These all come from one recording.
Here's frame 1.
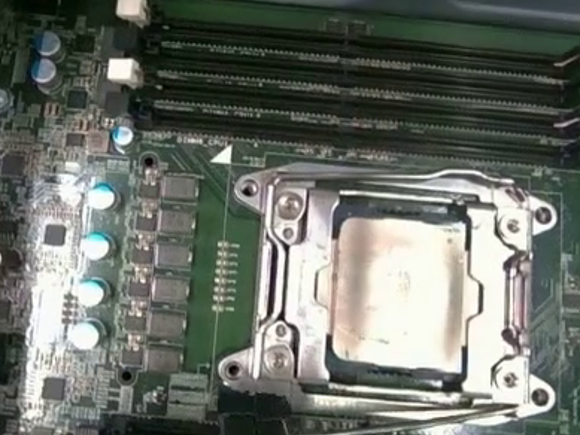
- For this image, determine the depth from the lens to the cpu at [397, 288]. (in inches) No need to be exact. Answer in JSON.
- {"answer_in": 7}
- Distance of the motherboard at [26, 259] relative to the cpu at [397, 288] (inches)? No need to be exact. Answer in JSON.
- {"answer_in": 4}
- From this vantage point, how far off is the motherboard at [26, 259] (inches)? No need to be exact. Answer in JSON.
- {"answer_in": 7}
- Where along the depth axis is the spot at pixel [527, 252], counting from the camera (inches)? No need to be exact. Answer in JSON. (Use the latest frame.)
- {"answer_in": 8}
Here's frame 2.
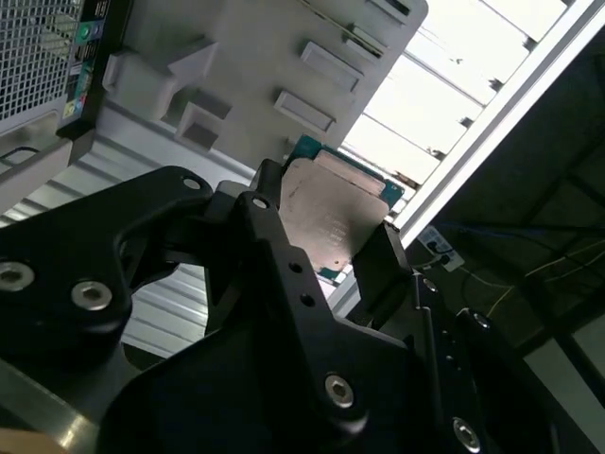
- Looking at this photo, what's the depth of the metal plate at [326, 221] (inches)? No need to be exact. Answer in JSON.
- {"answer_in": 6}
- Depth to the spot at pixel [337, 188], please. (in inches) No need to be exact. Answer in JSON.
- {"answer_in": 6}
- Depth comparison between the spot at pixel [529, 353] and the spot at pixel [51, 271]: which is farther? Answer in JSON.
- {"answer": "spot at pixel [529, 353]"}
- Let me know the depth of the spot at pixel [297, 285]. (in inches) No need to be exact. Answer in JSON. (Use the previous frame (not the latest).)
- {"answer_in": 7}
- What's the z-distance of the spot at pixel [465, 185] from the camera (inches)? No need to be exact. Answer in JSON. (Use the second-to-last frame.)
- {"answer_in": 8}
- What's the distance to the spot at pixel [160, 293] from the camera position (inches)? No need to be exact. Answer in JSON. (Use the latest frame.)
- {"answer_in": 19}
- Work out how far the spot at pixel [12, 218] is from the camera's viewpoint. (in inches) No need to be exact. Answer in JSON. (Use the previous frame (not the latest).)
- {"answer_in": 7}
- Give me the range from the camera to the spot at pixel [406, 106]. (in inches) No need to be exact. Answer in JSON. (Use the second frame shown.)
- {"answer_in": 14}
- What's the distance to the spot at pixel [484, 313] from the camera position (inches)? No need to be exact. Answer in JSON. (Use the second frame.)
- {"answer_in": 61}
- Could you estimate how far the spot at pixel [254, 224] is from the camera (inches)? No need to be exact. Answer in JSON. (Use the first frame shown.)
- {"answer_in": 7}
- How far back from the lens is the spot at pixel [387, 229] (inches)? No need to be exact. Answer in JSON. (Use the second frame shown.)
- {"answer_in": 6}
